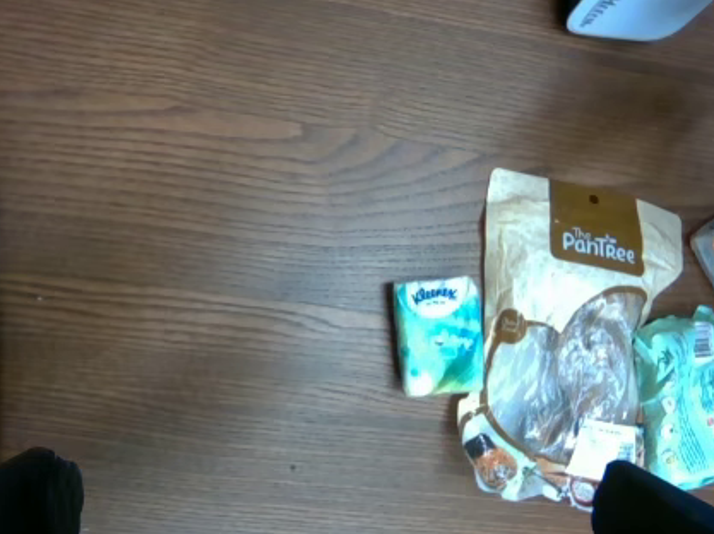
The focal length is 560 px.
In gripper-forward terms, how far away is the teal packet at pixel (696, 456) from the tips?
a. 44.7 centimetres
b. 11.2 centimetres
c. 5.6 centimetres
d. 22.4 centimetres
d. 22.4 centimetres
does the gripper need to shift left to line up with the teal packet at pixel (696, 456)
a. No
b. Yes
a. No
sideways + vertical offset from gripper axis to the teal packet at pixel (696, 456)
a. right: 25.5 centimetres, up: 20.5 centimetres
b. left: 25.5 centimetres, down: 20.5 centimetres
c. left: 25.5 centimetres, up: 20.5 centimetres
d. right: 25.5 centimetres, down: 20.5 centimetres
d. right: 25.5 centimetres, down: 20.5 centimetres
